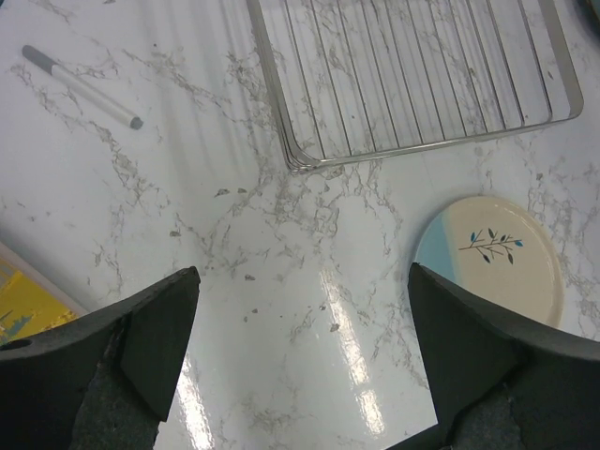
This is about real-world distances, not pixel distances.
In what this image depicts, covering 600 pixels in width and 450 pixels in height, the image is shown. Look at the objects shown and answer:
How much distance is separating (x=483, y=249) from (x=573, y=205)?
161 millimetres

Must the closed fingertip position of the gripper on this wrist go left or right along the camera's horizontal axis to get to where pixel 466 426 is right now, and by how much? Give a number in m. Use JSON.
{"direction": "right", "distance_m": 0.044}

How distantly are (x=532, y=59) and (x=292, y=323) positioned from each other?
0.48m

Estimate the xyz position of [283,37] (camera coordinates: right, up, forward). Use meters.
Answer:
(-0.025, 0.216, 0.416)

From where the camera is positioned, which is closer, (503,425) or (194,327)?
(503,425)

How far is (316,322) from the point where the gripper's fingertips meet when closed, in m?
0.25

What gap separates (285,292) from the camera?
0.38 metres

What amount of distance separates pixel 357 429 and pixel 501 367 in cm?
35.6

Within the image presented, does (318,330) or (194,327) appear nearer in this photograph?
(194,327)

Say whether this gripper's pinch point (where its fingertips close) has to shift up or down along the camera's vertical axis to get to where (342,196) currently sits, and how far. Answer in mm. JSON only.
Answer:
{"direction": "up", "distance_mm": 52}

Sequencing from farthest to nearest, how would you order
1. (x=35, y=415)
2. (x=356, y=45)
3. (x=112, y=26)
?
(x=356, y=45), (x=112, y=26), (x=35, y=415)

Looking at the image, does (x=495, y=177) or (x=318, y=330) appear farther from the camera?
(x=495, y=177)

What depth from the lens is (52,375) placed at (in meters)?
0.06

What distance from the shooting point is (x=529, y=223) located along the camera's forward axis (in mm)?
467

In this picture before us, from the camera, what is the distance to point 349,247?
1.328ft

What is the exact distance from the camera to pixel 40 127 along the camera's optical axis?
34.5cm

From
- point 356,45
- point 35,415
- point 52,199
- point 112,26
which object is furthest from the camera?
point 356,45

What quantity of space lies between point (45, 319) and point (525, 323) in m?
0.34

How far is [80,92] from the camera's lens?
35.5cm

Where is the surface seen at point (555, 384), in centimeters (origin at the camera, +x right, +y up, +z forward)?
(4.2, -2.7, 6.1)

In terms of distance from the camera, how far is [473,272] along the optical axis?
0.44 metres

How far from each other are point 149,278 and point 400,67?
1.236 ft

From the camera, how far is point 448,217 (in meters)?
0.44

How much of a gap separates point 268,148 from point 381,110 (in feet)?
0.48

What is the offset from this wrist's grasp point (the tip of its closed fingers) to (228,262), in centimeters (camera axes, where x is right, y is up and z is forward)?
(-7.6, -1.8, 22.2)

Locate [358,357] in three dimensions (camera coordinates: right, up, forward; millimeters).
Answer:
(57, -141, 392)

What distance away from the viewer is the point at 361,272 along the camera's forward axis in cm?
40.5
